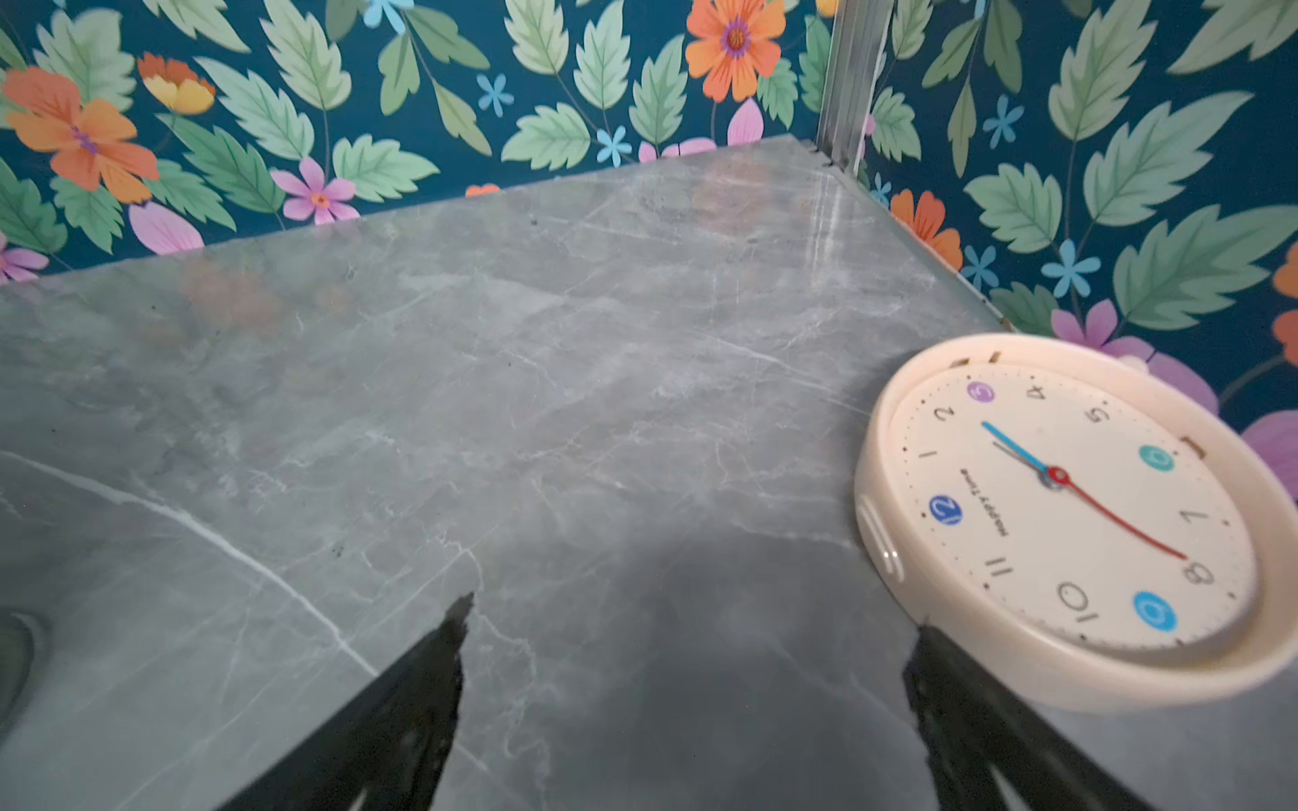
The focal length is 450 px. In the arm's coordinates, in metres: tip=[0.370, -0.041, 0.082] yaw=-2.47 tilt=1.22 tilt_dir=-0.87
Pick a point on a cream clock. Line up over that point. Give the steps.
Cream clock: pixel (1067, 519)
Spot straight below the gripper: (689, 725)
Error right in the image ≈ 0.129 m
Error up in the image ≈ 0.050 m
Image right, in the arm's axes = (cos(yaw), sin(yaw)) = (cos(-2.47), sin(-2.47)) = (-0.783, -0.622)
Image up, in the arm's axes = (-sin(yaw), cos(yaw)) = (0.622, -0.783)
Move = error right × image right + error up × image up = 0.129 × (-0.783, -0.622) + 0.050 × (0.622, -0.783) = (-0.070, -0.119) m
New position = tip + move = (0.370, -0.041) + (-0.070, -0.119) = (0.300, -0.160) m
Distance to move = √((-0.070)² + (-0.119)²) = 0.138 m
Already lined up (within 0.02 m)? 0.138 ≥ 0.02, so no
